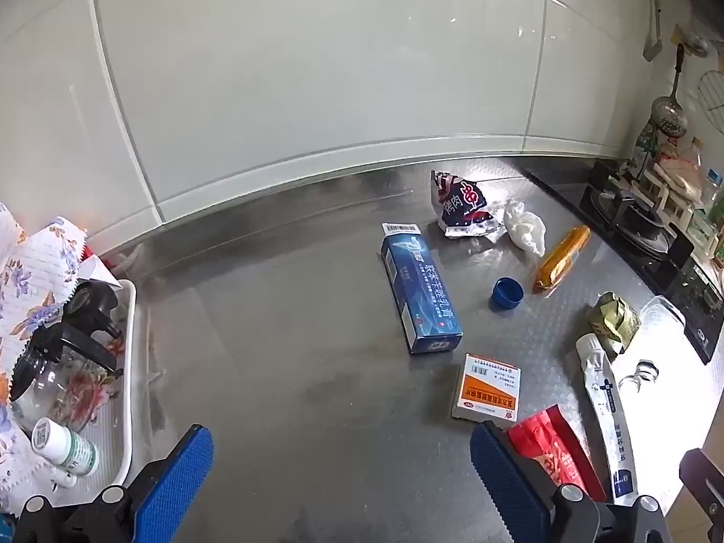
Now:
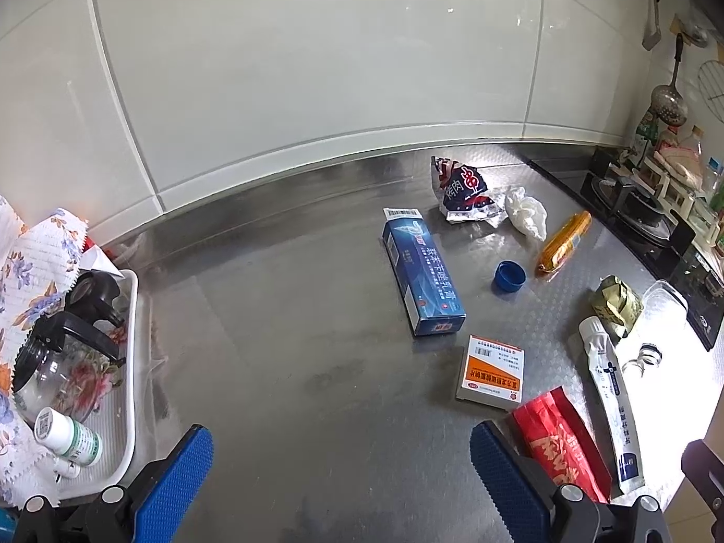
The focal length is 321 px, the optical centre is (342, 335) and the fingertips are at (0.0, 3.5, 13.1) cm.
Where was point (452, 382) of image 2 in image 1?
[448, 398]
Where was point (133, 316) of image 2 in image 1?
[131, 328]
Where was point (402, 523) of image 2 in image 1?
[397, 538]
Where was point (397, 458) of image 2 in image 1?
[392, 474]
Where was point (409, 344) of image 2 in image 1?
[405, 361]
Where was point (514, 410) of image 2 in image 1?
[509, 428]
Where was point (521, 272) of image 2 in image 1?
[519, 288]
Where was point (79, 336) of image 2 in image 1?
[76, 348]
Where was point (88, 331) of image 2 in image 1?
[86, 342]
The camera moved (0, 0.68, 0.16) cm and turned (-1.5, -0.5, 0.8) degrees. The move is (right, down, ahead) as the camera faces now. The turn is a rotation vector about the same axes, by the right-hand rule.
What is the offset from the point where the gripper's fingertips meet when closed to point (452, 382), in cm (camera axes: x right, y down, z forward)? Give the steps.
Same point in image 1: (448, 398)
Lens distortion: small
With the camera's turn undone = (448, 398) rotated by (1.5, 0.5, -0.8) degrees = (451, 388)
Shift in y = 388 - 382 = 6 px, too small to triangulate
Depth ≈ 24.2 cm
Right of the camera ≈ 8.8 cm
Down from the camera ≈ 3.7 cm
Offset = (right, down, depth) - fingertips = (8.8, 3.7, 24.2) - (0.0, 3.5, 13.1) = (8.8, 0.2, 11.1) cm
If I closed now, would that point be between the fingertips? no
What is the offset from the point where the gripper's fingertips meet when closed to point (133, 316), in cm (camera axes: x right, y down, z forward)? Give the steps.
Same point in image 1: (131, 328)
Lens distortion: too large to triangulate
Depth ≈ 27.7 cm
Right of the camera ≈ -21.2 cm
Down from the camera ≈ -1.9 cm
Offset = (right, down, depth) - fingertips = (-21.2, -1.9, 27.7) - (0.0, 3.5, 13.1) = (-21.2, -5.4, 14.6) cm
If I closed now, would that point be between the fingertips? no
